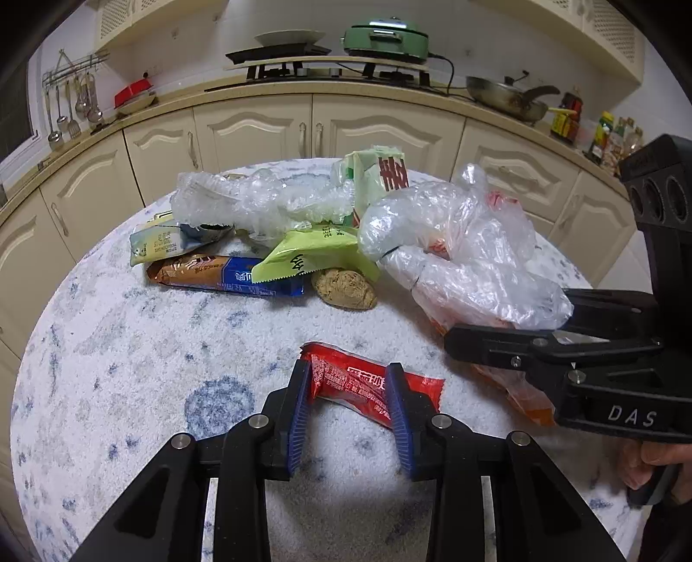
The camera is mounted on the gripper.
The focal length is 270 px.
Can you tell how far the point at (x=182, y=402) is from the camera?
About 0.130 m from the camera.
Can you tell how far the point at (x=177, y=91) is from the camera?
About 0.932 m from the camera.
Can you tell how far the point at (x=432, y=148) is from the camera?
About 0.571 m from the camera.
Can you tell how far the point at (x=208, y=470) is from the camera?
About 0.060 m from the camera.
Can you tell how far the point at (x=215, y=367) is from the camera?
About 0.148 m from the camera.
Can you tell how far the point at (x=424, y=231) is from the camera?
About 0.144 m from the camera.
